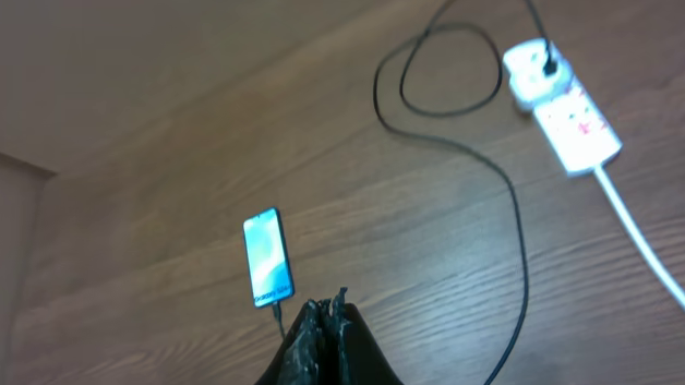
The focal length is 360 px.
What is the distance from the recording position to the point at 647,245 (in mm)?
400

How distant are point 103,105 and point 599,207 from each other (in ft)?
3.20

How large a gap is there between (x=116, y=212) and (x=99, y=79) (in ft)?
0.99

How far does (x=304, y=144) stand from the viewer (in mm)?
657

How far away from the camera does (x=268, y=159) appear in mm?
681

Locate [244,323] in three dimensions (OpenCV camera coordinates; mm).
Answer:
(-162, 216, 581)

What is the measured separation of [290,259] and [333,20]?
1.581ft

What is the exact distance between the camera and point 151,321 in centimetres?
66.5

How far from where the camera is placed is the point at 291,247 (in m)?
0.59

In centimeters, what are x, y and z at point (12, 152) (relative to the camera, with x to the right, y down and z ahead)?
(-85.6, -10.4, 89.4)

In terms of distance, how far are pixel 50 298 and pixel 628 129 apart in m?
1.16

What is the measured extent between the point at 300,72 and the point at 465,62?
0.33 metres

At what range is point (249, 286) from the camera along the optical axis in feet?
1.98

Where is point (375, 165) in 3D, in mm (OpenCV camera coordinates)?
(54, -45, 581)

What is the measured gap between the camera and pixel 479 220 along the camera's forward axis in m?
0.49

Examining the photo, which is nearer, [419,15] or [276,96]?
[419,15]

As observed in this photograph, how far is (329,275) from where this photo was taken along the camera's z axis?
1.801 feet

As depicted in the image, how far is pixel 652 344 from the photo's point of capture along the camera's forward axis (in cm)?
37.5

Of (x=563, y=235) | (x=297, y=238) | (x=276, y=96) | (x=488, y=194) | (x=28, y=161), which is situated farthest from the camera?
(x=28, y=161)

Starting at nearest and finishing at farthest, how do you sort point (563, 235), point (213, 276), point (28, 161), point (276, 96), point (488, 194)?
point (563, 235), point (488, 194), point (213, 276), point (276, 96), point (28, 161)

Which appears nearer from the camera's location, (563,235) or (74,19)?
(563,235)

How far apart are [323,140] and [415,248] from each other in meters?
0.26
